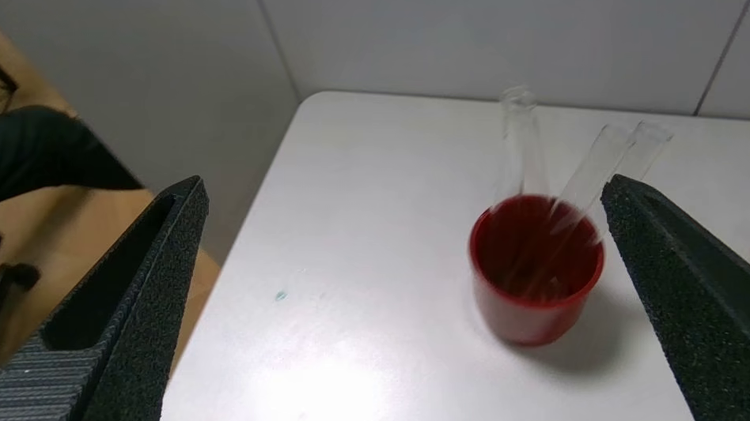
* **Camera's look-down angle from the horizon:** 55 deg
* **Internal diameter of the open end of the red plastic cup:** 3.0 in
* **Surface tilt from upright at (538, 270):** 27 deg
